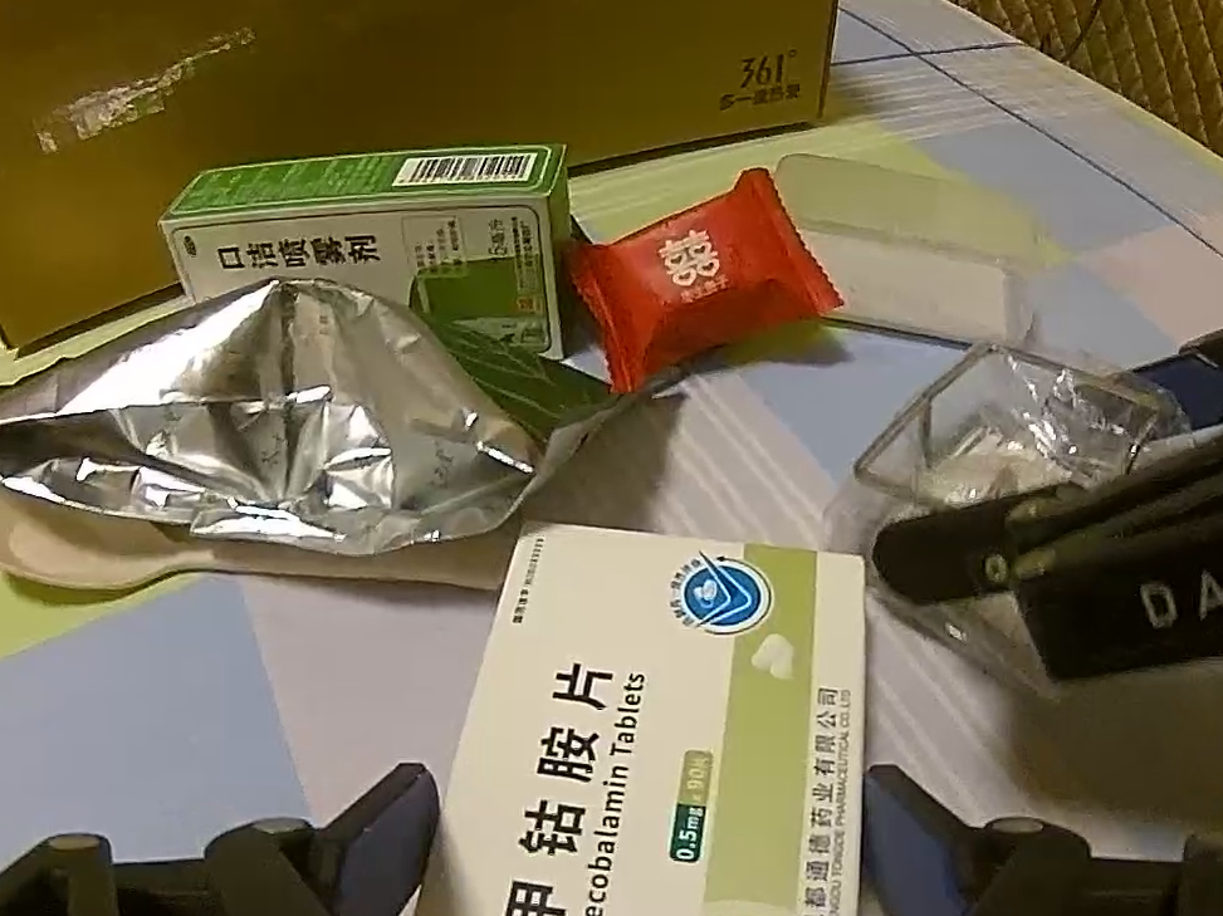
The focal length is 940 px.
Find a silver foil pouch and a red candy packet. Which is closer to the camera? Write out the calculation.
Silver foil pouch: at (284, 411), depth ≈ 20.5 cm
Red candy packet: at (724, 270), depth ≈ 23.6 cm
Compare the depths: 20.5 < 23.6
Closer to the camera: silver foil pouch
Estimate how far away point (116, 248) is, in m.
0.263
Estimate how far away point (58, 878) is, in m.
0.078
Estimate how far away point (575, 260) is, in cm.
24.3
